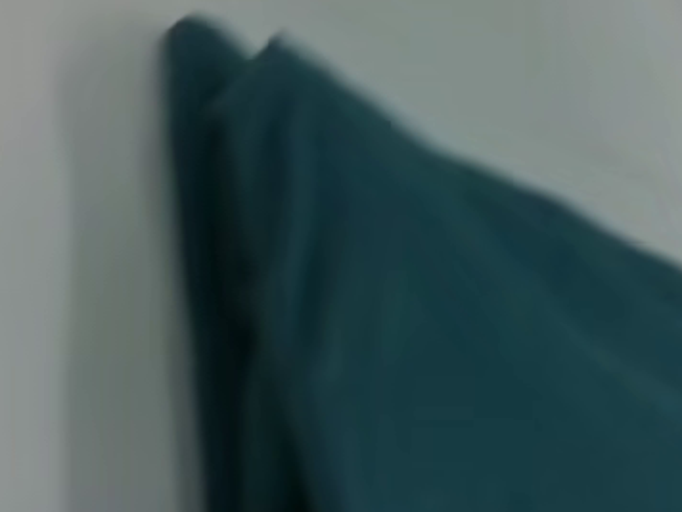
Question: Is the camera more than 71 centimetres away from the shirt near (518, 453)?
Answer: no

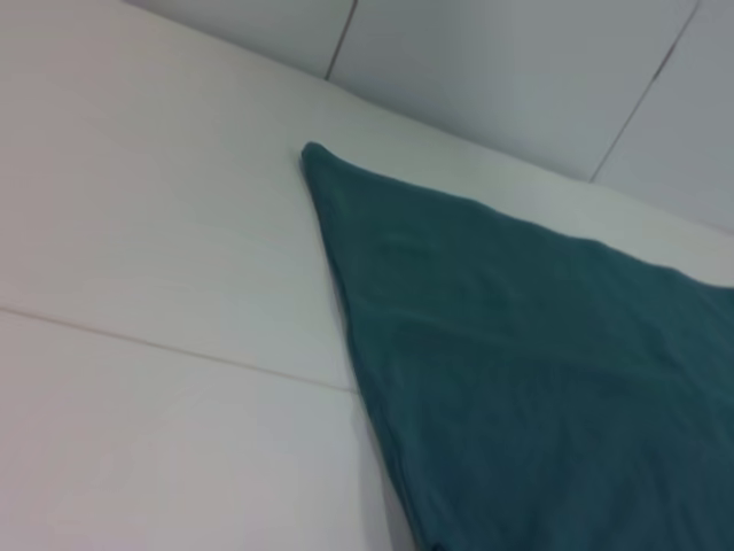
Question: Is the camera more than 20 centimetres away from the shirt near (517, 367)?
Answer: yes

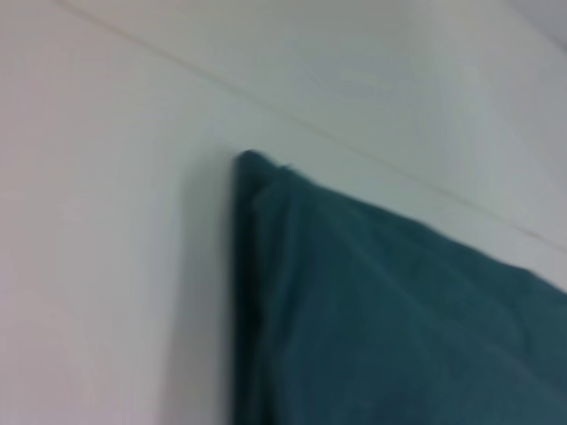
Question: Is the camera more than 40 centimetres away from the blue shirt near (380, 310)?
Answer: no

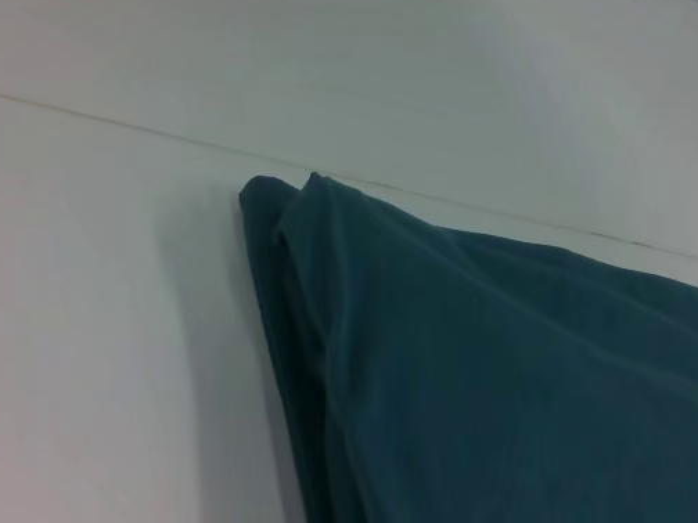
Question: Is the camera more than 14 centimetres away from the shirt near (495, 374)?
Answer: yes

